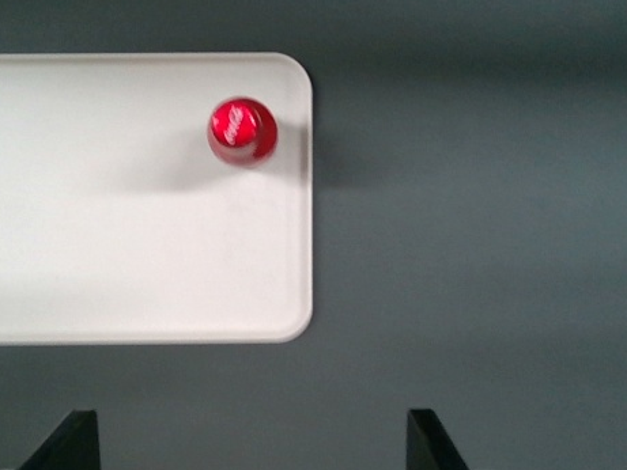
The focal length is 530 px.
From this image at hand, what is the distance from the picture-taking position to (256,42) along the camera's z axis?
1.550 ft

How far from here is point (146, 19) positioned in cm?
46.1

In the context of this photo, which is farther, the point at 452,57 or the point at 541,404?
the point at 541,404

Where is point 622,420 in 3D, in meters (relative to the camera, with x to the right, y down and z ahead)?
(0.317, 0.191, 0.554)

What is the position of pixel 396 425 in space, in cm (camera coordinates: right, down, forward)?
(8.3, 19.3, 53.2)

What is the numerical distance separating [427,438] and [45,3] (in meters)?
0.49

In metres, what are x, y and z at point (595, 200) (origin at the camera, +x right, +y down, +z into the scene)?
(0.271, -0.033, 0.521)

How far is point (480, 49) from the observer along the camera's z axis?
0.49 metres

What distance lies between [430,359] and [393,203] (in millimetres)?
160

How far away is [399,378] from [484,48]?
1.066ft

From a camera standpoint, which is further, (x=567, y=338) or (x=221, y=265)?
(x=567, y=338)

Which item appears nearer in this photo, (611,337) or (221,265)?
(221,265)

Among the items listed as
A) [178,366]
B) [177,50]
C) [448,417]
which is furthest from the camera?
[448,417]

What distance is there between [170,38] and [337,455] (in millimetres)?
434

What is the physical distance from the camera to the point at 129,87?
0.47 metres

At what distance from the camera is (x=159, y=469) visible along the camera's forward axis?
0.51 metres

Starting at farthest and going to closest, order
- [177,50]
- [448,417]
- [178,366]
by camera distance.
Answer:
[448,417], [178,366], [177,50]

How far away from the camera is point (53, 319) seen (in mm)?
486

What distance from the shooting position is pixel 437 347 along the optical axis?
52.5 centimetres

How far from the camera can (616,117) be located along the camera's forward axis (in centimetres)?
51.3

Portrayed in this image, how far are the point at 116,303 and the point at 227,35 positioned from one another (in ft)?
0.89

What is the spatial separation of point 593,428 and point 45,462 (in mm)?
583

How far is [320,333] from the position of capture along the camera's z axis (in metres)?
0.51
